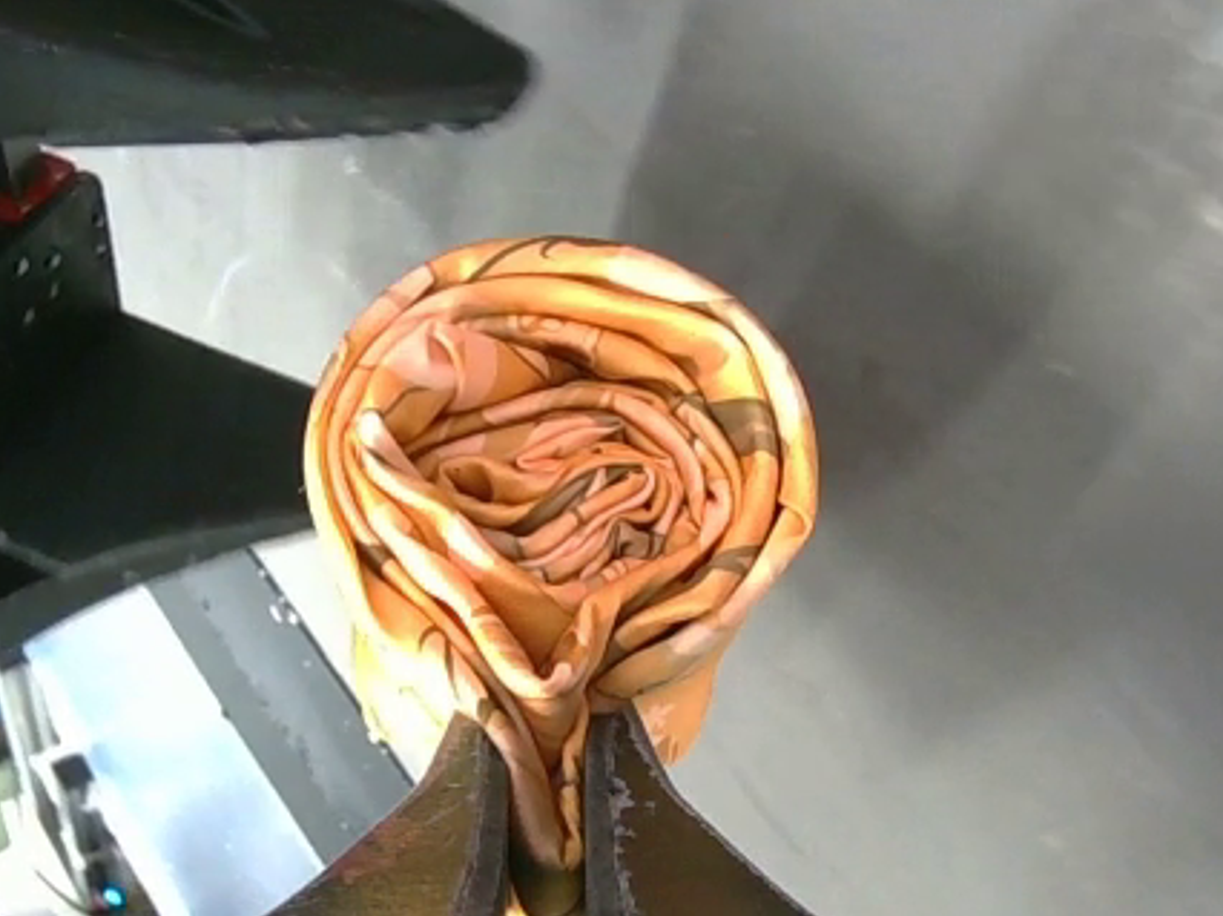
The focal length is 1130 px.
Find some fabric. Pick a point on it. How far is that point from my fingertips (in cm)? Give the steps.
Where the fingertips would meet: at (557, 722), depth ≈ 14.9 cm
Fabric: at (564, 437), depth ≈ 13.4 cm
Forward = object depth - fingertip depth = 13.4 - 14.9 = -1.5 cm
Right of the fingertips ≈ 0.1 cm
Down from the fingertips ≈ -3.6 cm
Straight-line distance = sqrt(forward^2 + right^2 + down^2) = sqrt((-1.5)^2 + 0.1^2 + (-3.6)^2) = 3.9 cm
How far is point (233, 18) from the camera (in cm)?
14.0
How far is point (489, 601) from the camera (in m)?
0.124
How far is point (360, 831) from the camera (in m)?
0.415
